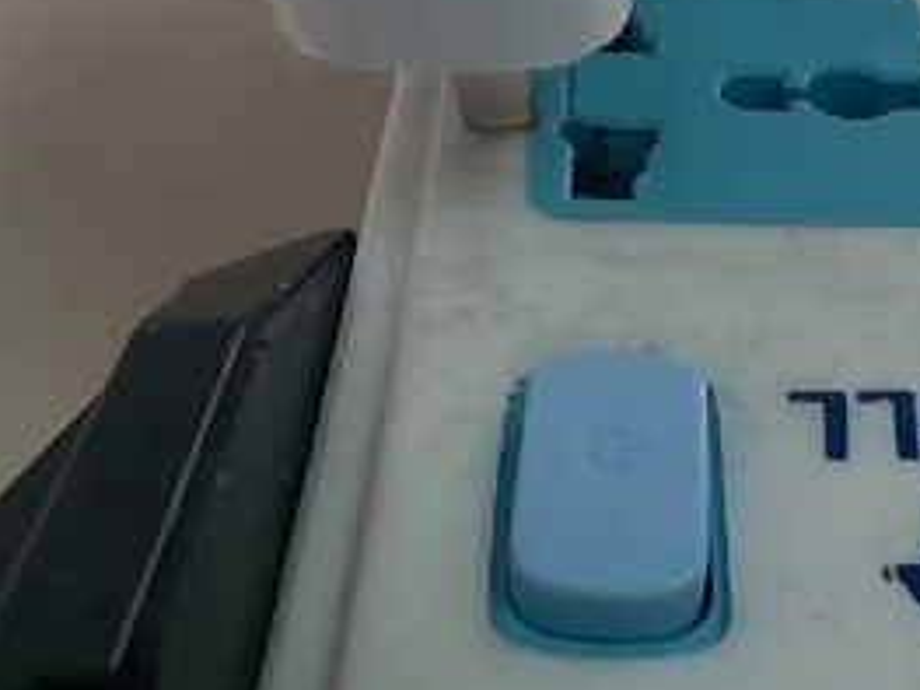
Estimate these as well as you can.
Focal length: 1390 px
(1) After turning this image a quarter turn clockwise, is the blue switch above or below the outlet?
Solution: Above.
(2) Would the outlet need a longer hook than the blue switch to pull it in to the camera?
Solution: Yes.
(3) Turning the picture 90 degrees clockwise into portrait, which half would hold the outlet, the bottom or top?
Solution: Bottom.
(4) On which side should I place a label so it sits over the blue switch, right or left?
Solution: Right.
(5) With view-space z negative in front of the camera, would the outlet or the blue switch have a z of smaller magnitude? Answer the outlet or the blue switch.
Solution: The blue switch.
